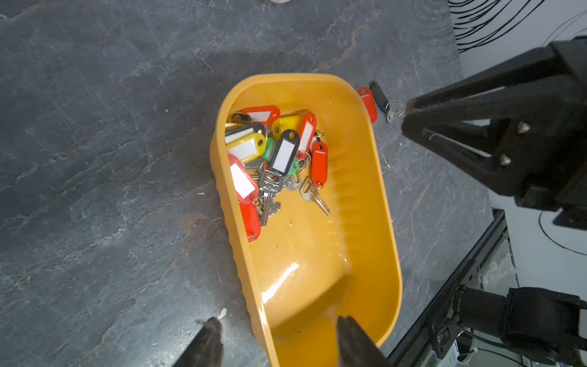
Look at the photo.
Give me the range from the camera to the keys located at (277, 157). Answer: 9.4 in
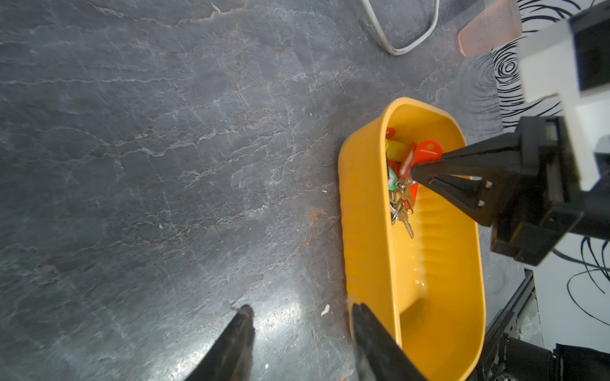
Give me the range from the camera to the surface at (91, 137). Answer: 4.8 in
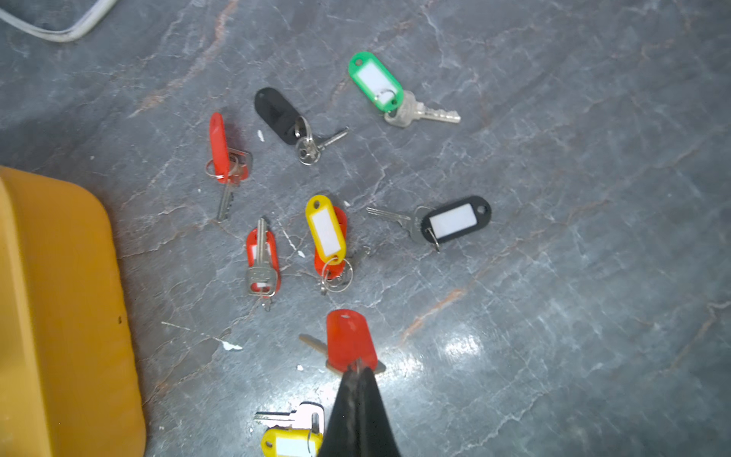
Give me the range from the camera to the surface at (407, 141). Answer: 7.3 in
